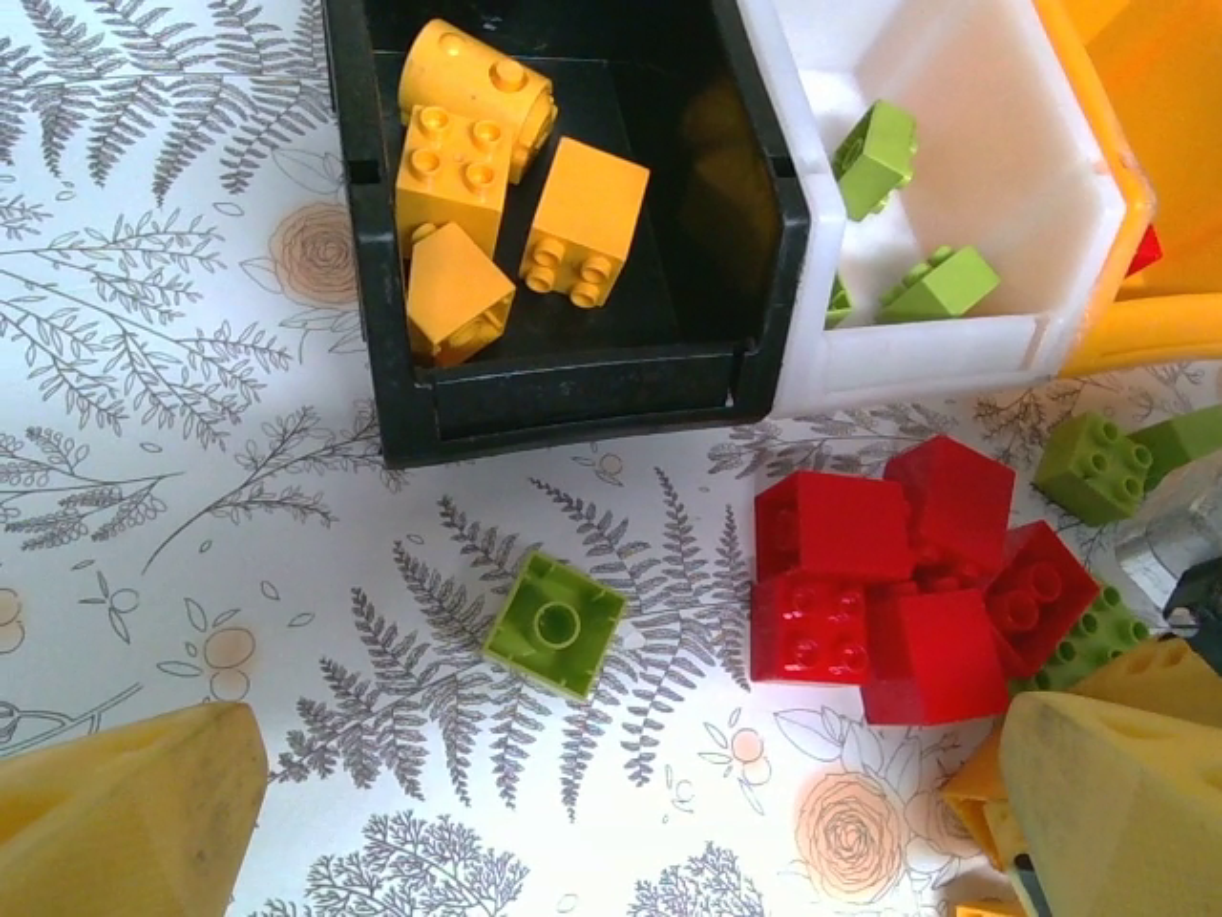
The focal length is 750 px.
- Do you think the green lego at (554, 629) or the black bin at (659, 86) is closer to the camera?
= green lego
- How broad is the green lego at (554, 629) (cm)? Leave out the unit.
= 3.1
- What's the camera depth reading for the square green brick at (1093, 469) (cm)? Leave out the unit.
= 27.8
